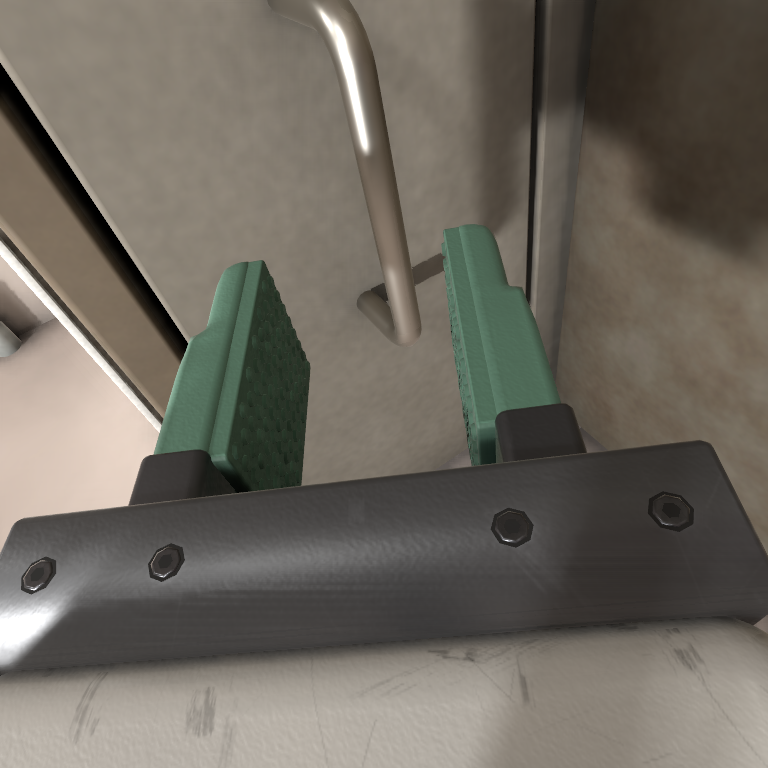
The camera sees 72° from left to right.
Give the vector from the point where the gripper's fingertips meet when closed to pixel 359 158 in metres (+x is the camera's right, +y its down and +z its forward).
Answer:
(-0.003, -0.042, 0.012)

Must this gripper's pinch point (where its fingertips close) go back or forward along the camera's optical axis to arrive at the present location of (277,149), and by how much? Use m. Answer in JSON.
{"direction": "forward", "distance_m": 0.036}

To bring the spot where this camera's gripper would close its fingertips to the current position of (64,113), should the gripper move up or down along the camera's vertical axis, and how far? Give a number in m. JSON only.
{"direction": "up", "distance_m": 0.049}

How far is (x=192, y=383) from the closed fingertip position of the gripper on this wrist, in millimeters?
50

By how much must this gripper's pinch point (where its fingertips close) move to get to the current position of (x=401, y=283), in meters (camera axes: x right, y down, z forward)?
(0.010, -0.014, 0.044)

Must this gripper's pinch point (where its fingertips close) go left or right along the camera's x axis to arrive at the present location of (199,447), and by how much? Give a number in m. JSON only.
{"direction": "left", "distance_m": 0.026}

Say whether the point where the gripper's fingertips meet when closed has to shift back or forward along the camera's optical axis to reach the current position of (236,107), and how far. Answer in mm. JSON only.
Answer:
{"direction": "forward", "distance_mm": 22}

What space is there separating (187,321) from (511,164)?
146 millimetres

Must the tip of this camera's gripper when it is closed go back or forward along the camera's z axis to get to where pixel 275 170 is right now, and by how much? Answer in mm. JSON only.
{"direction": "forward", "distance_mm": 40}

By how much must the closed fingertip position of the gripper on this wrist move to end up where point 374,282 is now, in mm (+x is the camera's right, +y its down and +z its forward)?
(0, -23, 91)

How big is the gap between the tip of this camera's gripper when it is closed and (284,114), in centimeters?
7.5

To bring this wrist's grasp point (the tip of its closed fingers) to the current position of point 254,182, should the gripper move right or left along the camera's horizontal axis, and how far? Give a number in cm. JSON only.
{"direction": "left", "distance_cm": 3.7}

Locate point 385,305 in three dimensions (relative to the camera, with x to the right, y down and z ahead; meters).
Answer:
(0.001, -0.032, 0.214)

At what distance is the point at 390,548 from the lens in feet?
0.206

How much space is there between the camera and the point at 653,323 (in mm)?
243

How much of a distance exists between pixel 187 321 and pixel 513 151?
0.481 feet

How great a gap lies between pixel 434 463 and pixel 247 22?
259 mm

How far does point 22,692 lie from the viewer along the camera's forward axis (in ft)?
0.197

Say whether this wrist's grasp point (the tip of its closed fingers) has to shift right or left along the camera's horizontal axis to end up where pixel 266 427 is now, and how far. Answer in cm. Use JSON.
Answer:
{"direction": "left", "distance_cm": 1.9}

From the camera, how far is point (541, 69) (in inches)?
8.00
